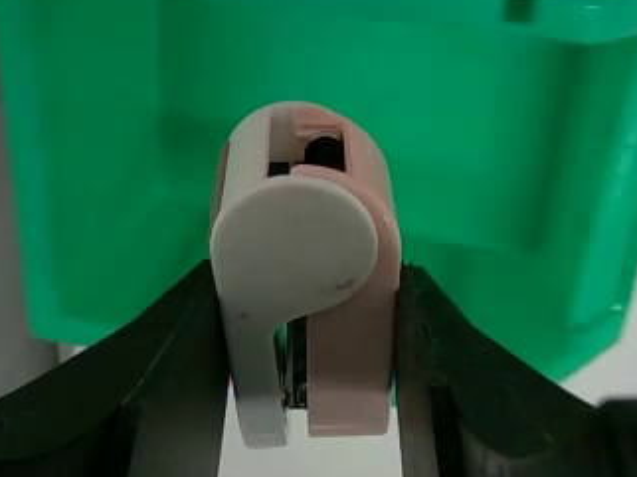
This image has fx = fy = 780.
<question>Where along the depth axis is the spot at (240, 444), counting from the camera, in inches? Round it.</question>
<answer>14 in</answer>
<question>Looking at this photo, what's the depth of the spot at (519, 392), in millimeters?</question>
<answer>84 mm</answer>
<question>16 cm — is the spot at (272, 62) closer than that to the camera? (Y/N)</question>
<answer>N</answer>
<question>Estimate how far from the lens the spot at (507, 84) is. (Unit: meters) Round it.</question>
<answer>0.24 m</answer>
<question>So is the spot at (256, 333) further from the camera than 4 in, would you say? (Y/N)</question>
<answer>Y</answer>
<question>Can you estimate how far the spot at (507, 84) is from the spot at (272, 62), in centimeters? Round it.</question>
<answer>8 cm</answer>
